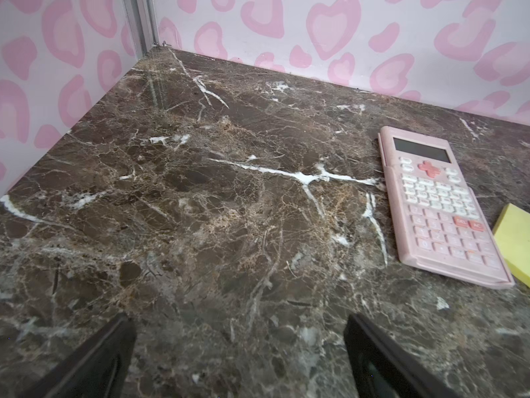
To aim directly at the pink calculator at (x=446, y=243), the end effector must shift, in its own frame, down.
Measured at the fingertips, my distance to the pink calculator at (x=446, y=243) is 7.6 in.
